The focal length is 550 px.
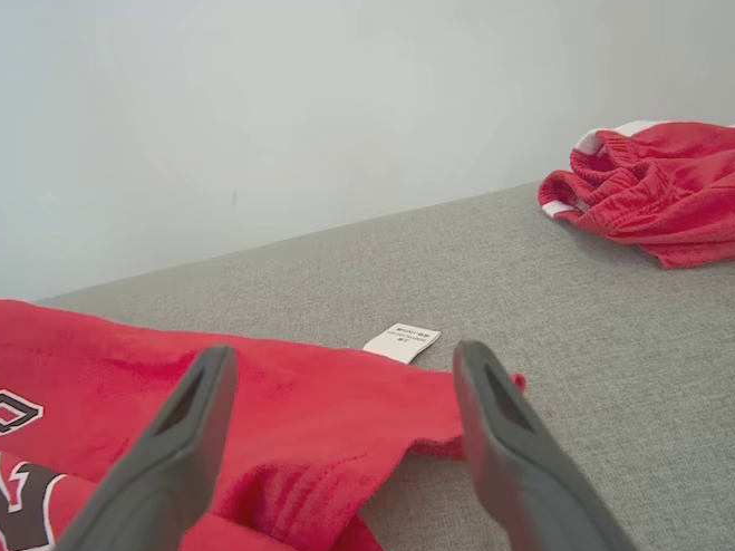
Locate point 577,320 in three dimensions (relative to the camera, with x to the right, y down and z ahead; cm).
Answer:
(10.0, 2.2, 26.0)

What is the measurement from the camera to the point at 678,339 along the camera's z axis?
23.6 cm

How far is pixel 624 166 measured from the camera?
0.31 m

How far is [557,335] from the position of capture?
0.25 metres

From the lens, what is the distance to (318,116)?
58.2 cm

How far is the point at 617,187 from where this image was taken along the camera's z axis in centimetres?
29.6

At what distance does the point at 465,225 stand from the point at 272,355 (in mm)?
185

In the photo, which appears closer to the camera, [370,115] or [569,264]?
[569,264]

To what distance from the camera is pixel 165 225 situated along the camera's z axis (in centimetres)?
61.9

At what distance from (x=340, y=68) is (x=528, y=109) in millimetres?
196

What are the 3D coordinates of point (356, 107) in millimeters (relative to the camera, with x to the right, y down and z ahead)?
(-11, -169, 579)

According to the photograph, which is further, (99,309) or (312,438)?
(99,309)

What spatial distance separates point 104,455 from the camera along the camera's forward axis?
0.769 ft

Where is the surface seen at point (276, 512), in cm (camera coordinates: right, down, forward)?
(-2.6, 6.8, 15.0)

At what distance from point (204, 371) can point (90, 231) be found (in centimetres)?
59.4

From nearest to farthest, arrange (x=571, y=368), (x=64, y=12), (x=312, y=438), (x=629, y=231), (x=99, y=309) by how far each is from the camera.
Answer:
(x=312, y=438) < (x=571, y=368) < (x=629, y=231) < (x=99, y=309) < (x=64, y=12)

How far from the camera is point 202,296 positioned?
37.5 cm

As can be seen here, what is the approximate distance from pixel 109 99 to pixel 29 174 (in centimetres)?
12.6

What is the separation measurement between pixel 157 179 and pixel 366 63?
250 mm

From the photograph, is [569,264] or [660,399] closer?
[660,399]

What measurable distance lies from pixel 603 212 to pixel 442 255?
0.324ft

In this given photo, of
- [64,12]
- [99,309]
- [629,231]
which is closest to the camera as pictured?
[629,231]

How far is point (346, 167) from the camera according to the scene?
0.60 meters
